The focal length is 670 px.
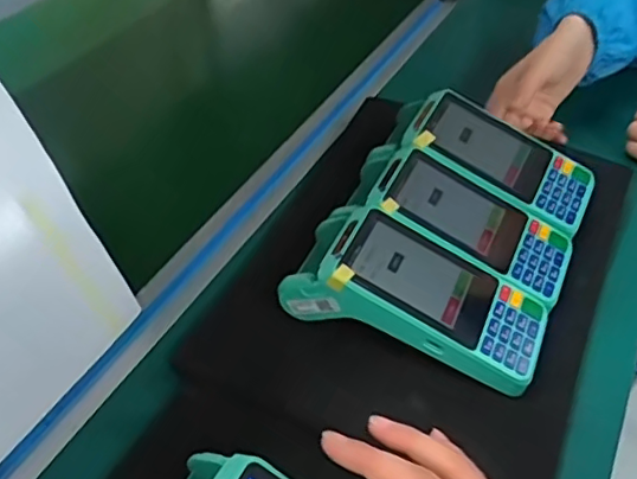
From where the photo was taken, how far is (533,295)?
0.459 m

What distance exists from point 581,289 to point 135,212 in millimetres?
1148

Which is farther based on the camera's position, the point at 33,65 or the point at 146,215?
the point at 146,215

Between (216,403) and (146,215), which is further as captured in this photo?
(146,215)

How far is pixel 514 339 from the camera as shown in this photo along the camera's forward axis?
0.428 metres

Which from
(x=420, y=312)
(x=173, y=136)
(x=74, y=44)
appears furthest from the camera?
(x=173, y=136)

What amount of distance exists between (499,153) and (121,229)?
112.3cm

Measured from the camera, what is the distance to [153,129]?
4.472 ft

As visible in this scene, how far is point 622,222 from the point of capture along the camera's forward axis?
54.1cm

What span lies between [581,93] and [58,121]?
0.982m

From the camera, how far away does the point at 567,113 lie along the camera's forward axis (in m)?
0.658

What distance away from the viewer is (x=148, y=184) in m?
1.453

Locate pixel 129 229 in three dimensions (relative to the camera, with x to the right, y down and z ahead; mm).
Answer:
(-422, -22, 1493)

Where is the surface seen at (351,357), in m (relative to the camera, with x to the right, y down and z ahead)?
(0.022, 0.079, 0.448)

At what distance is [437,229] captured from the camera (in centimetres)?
47.1

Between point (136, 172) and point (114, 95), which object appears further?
point (136, 172)

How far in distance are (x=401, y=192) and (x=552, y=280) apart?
0.403ft

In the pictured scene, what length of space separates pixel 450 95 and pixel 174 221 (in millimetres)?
1085

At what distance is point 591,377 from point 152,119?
42.64 inches

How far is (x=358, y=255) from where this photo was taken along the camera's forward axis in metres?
0.434

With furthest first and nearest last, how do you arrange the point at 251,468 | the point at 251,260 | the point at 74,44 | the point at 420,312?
1. the point at 74,44
2. the point at 251,260
3. the point at 420,312
4. the point at 251,468

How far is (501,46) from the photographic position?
0.846 m

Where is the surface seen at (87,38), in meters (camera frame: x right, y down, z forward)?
(-0.408, -0.353, 1.187)
